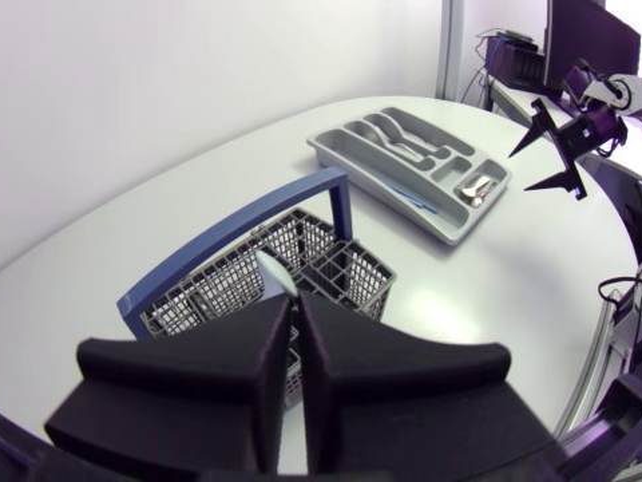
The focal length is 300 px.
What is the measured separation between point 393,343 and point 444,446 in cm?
2.6

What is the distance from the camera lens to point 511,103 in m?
0.99

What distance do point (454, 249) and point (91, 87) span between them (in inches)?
29.38

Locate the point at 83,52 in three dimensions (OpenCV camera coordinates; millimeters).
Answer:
(-455, -359, 364)

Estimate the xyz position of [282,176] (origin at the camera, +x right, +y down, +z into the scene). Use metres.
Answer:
(-0.078, -0.133, 0.608)

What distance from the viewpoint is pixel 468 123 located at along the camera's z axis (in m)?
0.77

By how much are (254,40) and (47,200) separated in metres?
0.63

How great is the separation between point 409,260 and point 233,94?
56.8 centimetres

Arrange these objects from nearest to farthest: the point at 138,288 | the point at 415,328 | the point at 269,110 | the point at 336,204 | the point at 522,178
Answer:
the point at 138,288
the point at 336,204
the point at 415,328
the point at 522,178
the point at 269,110

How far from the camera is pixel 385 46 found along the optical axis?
0.90 m

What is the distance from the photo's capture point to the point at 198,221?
1.714ft

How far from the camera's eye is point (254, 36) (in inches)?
23.73

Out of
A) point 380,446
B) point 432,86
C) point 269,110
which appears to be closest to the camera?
point 380,446

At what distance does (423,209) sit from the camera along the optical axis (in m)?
0.52

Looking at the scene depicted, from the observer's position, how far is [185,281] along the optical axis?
0.934 feet

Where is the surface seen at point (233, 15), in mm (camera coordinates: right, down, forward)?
(-192, -516, 533)

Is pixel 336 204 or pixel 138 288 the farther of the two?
pixel 336 204

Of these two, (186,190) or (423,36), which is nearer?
(186,190)

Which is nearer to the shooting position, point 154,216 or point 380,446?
point 380,446

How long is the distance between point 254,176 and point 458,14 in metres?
0.81

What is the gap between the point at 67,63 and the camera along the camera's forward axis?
0.35m

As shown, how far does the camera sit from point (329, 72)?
32.34 inches

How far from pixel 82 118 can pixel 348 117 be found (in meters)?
0.67
